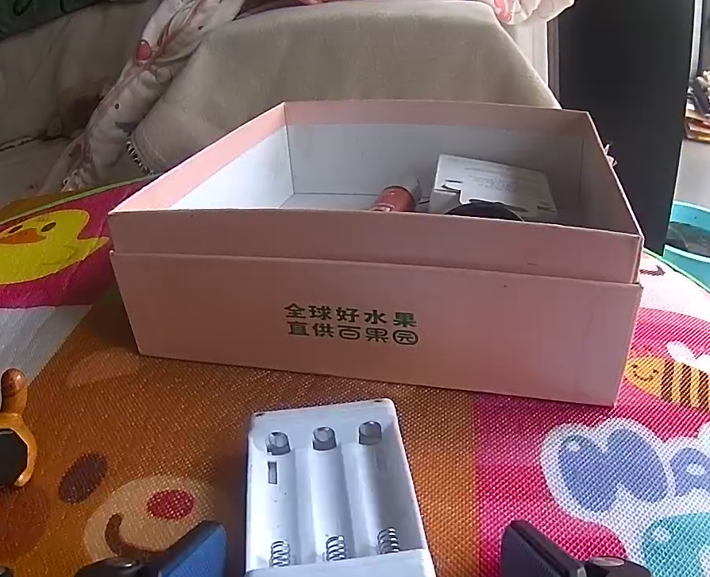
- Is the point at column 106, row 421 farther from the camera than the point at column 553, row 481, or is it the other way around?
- the point at column 106, row 421
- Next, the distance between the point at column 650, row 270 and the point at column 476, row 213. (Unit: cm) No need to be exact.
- 11 cm
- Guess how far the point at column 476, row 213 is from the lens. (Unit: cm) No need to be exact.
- 29 cm
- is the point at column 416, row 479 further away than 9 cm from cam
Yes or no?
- yes
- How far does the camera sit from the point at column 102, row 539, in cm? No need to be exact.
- 16 cm
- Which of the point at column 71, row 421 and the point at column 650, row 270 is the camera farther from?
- the point at column 650, row 270
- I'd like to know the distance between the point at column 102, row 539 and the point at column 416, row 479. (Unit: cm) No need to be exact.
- 10 cm
